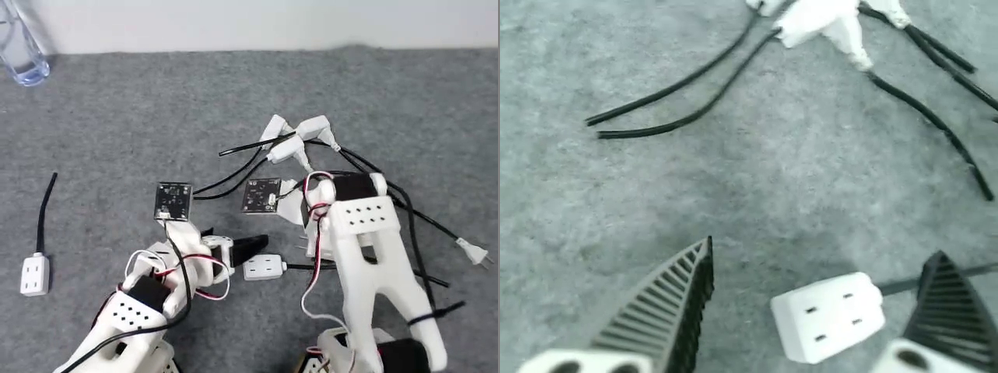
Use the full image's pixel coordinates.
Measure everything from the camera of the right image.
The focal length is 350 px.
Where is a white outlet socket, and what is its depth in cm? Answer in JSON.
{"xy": [828, 314], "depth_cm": 15.8}
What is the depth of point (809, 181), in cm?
20.4
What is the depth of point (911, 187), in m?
0.225
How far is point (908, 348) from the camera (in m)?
0.071
